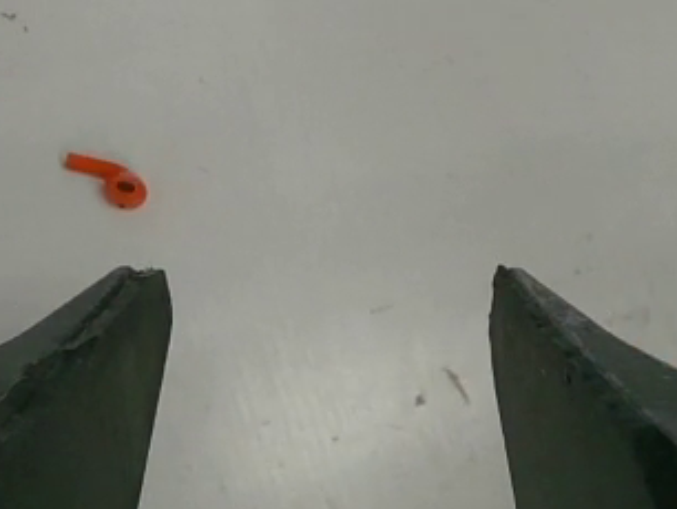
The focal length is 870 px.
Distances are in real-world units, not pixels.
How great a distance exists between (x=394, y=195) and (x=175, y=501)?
5.44 inches

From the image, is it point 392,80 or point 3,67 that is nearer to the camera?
point 3,67

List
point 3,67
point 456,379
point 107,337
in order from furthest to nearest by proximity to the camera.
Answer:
point 456,379, point 3,67, point 107,337

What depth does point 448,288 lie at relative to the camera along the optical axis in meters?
0.341

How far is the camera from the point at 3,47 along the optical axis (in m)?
0.310

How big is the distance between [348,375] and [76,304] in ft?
0.684

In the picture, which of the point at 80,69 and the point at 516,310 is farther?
the point at 80,69

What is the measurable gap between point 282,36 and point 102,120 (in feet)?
0.259

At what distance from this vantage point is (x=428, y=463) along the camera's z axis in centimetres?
32.6

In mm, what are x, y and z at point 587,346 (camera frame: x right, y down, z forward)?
(30, 11, 106)

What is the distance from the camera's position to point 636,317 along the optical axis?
36.2 centimetres

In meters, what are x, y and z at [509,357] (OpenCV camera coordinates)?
(0.026, 0.015, 0.132)

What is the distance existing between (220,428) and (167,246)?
0.067 meters

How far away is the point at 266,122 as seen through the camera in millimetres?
333

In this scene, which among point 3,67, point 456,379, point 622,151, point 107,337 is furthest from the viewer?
point 622,151

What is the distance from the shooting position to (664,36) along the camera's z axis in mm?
394

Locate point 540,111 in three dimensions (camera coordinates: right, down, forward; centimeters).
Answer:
(8.6, -6.1, 36.8)

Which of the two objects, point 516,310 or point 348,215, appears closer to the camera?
point 516,310

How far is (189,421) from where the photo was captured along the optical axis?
305 millimetres

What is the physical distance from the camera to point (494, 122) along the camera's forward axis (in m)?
0.361

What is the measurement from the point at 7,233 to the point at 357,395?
137 mm

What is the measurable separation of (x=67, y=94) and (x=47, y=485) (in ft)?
0.808

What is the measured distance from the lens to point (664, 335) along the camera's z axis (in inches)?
14.33
